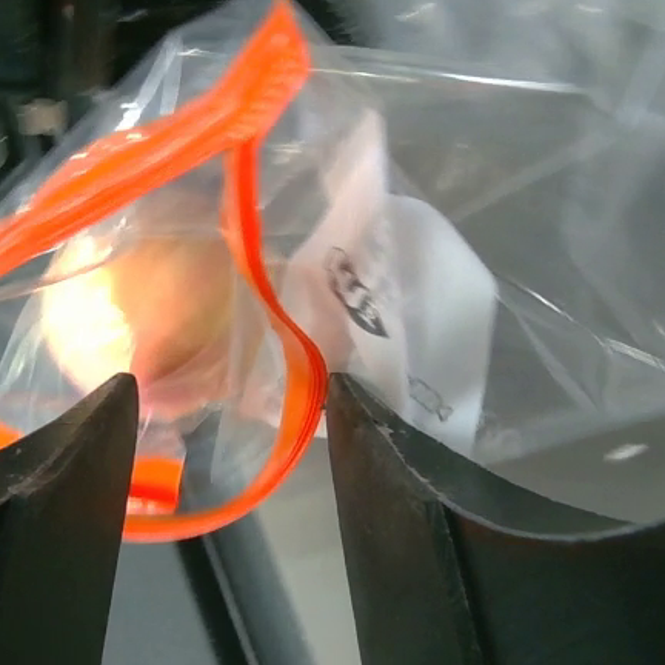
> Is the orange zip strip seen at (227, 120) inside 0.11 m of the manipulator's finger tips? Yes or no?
Yes
